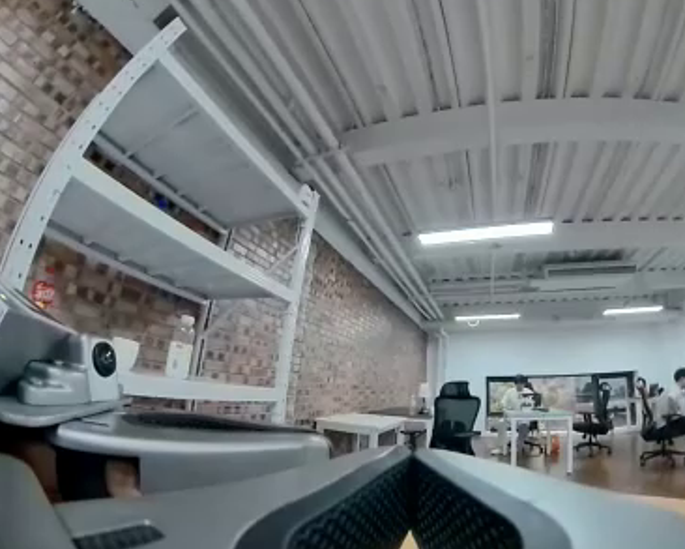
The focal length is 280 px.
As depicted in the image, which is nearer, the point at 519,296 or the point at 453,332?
the point at 519,296

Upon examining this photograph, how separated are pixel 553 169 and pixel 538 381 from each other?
3.61 m

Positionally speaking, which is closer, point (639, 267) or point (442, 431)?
point (442, 431)

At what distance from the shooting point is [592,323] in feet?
11.14

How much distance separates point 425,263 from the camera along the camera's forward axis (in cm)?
394.0

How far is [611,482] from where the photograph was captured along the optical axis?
4.859 feet

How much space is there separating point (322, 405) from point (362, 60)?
8.371 ft

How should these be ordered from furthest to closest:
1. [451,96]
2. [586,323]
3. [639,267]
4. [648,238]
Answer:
1. [586,323]
2. [639,267]
3. [648,238]
4. [451,96]

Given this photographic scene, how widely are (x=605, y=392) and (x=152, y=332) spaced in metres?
4.76

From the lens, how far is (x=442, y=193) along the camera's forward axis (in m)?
2.56

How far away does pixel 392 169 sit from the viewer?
2413 mm

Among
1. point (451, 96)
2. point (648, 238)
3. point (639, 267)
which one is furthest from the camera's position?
point (639, 267)

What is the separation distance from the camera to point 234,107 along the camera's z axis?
171.9 cm

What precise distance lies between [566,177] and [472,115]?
1147 mm

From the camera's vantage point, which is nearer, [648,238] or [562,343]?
[648,238]

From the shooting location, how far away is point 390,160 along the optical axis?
1953 mm

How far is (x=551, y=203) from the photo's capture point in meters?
2.27

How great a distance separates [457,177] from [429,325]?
3125 millimetres

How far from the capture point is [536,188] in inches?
85.67

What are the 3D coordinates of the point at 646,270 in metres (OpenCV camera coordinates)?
(4.468, -0.178, 2.704)

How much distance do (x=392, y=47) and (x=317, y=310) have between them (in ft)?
6.42

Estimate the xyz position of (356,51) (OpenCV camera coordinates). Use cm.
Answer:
(2.0, -135.5, 152.1)

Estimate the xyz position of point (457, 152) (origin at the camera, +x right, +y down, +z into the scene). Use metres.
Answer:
(0.886, -1.009, 2.077)
